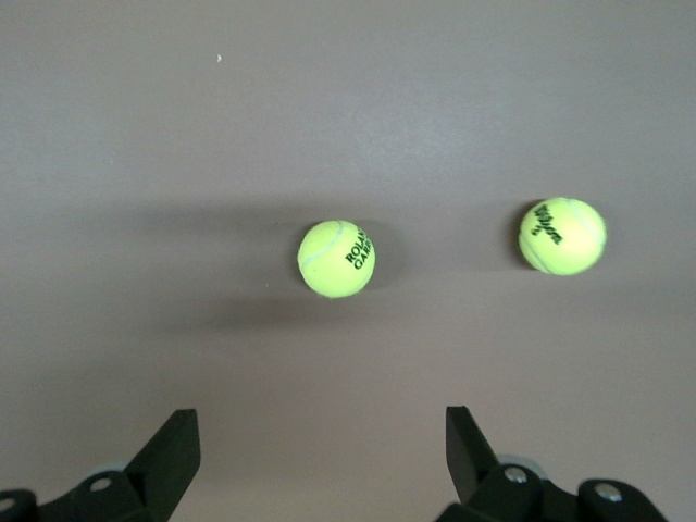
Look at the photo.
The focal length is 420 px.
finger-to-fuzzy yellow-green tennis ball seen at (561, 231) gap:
271 millimeters
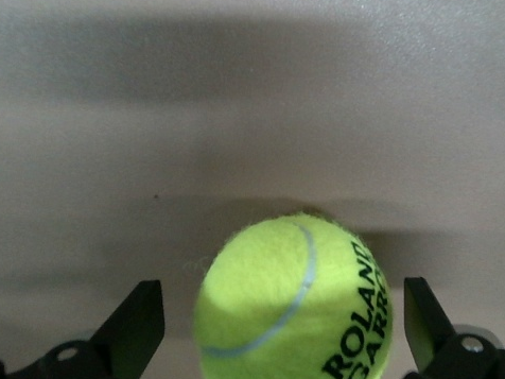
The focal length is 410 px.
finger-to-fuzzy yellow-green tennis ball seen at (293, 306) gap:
55 millimeters
